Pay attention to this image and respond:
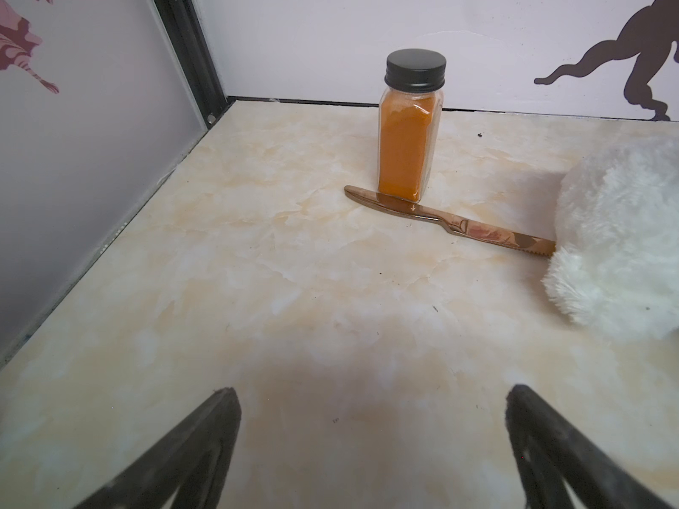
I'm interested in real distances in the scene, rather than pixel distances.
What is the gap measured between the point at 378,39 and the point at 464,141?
17.3cm

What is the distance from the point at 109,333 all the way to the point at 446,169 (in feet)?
0.982

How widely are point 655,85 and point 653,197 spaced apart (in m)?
0.362

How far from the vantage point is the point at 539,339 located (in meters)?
0.172

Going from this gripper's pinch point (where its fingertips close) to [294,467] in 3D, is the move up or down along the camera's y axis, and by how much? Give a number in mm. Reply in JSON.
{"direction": "down", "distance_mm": 51}

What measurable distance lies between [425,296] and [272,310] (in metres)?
0.106

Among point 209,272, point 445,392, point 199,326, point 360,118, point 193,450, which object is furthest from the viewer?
point 360,118

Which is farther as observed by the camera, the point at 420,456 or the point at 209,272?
the point at 209,272

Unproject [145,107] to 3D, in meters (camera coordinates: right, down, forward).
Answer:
(-0.220, -0.159, 0.345)

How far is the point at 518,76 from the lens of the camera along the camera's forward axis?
35.1 centimetres

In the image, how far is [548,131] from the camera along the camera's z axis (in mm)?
316

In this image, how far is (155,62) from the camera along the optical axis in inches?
13.95

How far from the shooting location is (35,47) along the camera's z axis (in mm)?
249

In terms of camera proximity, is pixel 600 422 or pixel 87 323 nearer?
pixel 600 422

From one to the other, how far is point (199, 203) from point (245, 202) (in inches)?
1.67

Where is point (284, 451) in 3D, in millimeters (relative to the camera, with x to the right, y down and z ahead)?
(-27, 93, 152)

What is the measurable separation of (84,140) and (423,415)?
361mm

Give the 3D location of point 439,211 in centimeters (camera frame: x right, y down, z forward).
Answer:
(8.9, -3.6, 24.0)

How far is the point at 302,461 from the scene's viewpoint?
0.149 m

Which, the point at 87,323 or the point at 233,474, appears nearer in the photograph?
the point at 233,474

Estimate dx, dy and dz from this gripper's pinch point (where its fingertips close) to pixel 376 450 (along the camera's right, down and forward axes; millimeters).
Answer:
(10, 46, 52)

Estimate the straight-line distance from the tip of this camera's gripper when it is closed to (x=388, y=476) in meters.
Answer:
0.072

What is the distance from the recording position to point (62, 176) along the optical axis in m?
0.272

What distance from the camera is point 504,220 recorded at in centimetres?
23.4

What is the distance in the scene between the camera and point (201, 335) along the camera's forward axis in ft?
0.640

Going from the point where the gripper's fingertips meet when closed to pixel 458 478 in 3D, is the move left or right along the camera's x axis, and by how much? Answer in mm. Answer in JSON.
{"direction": "right", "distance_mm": 49}

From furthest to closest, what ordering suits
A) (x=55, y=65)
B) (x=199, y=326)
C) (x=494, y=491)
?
(x=55, y=65), (x=199, y=326), (x=494, y=491)
